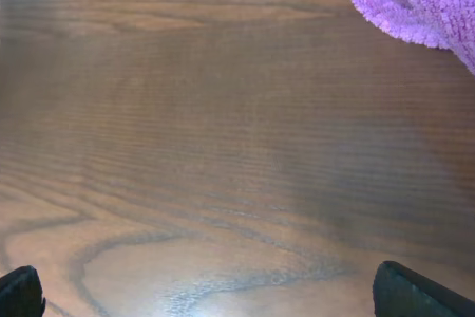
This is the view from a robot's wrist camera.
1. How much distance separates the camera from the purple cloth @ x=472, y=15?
154 mm
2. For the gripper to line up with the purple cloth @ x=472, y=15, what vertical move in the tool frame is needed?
Up: 69 mm
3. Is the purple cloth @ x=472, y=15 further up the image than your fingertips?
Yes
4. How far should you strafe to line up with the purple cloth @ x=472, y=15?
Right: 123 mm
